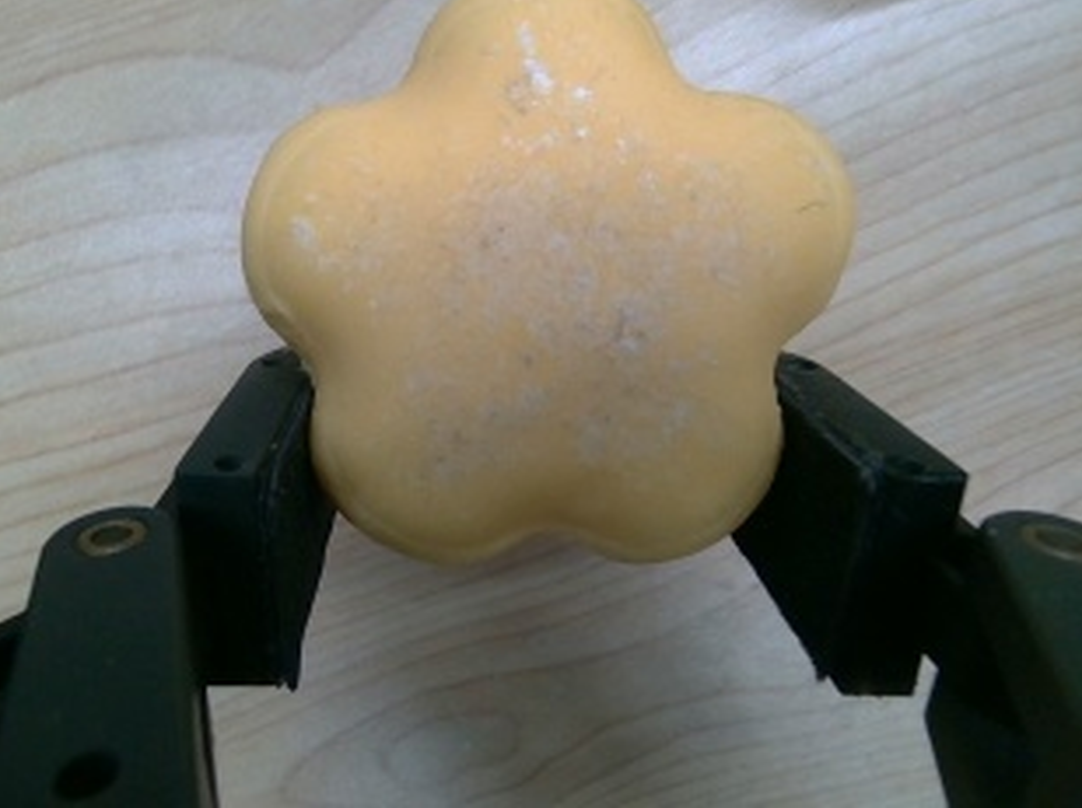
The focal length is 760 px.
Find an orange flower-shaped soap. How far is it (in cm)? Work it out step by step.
Location: (551, 229)
Opposite edges: (304, 123), (771, 463)
Apparent size = √((771 - 304)² + (463 - 123)²) = 578 px
Actual size ≈ 6.2 cm
Depth = focal length × actual size / apparent size = 760 × 6.2 / 578 = 8.2 cm
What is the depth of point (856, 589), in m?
0.074
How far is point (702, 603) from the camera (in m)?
0.128
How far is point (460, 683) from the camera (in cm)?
13.2
